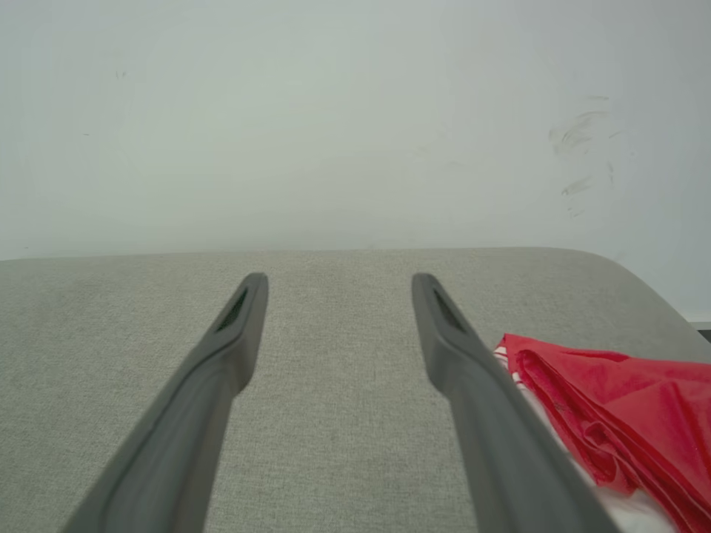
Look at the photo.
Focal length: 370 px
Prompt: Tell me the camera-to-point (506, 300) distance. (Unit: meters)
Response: It's 0.394 meters away.

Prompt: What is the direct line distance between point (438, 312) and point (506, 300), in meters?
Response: Roughly 0.335 meters in a straight line.

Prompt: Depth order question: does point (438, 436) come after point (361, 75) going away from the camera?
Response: nope

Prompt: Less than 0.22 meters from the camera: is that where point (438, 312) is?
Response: yep

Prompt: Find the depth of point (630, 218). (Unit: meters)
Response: Around 0.657 meters.

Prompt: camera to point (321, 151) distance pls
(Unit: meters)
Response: The camera is 0.618 meters from point (321, 151).

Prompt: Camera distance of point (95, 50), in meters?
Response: About 0.548 meters.

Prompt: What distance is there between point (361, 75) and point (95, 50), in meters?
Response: They're about 0.436 meters apart.

